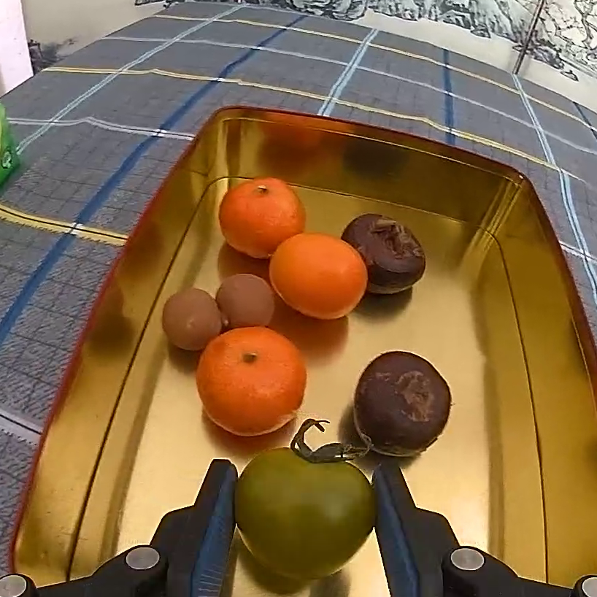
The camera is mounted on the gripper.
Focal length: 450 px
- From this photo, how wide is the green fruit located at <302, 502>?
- about 0.037 metres
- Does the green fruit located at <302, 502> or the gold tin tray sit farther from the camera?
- the gold tin tray
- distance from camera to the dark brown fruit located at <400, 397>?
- about 0.155 metres
